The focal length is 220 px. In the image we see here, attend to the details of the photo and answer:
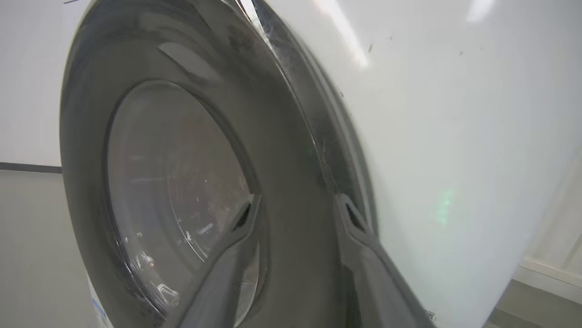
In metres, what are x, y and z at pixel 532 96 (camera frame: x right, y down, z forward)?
(0.121, -0.042, 0.103)

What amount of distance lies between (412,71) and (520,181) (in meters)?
0.08

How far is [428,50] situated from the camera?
0.12 metres

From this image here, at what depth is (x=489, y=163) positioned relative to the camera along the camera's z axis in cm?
11.8

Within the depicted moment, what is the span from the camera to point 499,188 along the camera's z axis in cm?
11.8

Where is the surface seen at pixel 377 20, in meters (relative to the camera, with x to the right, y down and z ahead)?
(0.054, -0.099, 0.134)

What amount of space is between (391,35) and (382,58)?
0.62 inches

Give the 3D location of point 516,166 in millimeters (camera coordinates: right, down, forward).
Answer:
(120, -8, 112)

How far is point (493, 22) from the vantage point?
106 millimetres

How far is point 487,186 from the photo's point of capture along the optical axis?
0.12 meters

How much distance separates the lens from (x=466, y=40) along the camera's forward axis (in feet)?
0.37

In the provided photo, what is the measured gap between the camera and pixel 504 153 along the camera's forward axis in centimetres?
11.4

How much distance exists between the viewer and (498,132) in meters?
0.11

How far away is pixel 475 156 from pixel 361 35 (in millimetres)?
100

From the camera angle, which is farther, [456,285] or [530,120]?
[456,285]

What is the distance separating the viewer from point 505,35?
0.10 metres

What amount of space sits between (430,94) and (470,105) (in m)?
0.02

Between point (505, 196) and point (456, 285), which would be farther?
point (456, 285)

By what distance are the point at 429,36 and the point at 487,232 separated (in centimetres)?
11.6

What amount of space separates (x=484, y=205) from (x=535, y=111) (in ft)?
0.17
